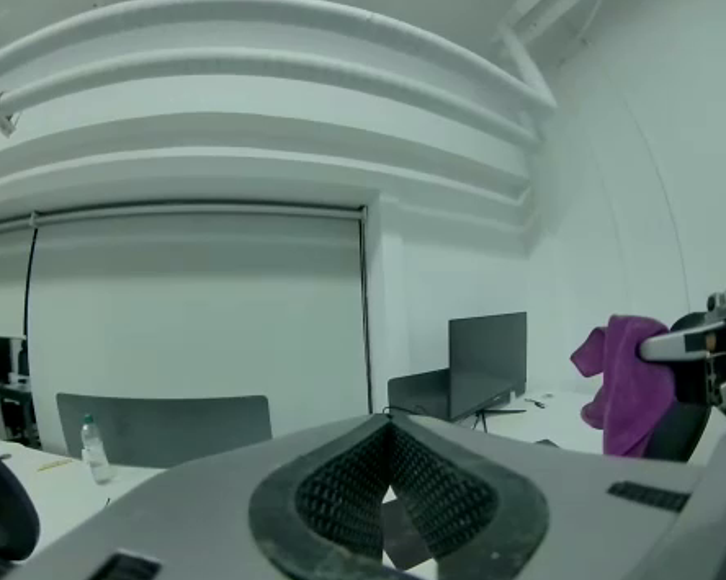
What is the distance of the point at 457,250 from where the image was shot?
1.145m

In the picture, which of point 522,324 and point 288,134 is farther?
point 522,324

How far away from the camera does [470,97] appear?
4.213 ft

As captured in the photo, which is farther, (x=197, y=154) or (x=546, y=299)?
(x=546, y=299)

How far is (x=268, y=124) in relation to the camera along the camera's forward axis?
87.0 centimetres

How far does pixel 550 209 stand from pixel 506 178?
1.081 feet

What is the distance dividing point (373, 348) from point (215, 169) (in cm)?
99.4

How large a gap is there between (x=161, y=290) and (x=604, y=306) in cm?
209.8

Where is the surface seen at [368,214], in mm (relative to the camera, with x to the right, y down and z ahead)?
(24, -362, 1157)

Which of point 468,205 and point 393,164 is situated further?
point 468,205

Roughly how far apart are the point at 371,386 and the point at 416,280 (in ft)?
1.739

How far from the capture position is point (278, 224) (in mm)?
1105

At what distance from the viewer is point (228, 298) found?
0.995 m

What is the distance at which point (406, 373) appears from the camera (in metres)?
0.949

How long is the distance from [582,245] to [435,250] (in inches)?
33.64

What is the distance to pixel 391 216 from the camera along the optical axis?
104.5 centimetres

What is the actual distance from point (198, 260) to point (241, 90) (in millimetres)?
732

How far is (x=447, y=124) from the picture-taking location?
43.43 inches

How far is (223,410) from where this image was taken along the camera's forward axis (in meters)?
0.687

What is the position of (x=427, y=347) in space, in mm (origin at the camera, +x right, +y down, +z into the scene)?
(275, 248, 1016)

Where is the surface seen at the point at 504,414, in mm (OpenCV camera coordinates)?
(622, 560, 918)
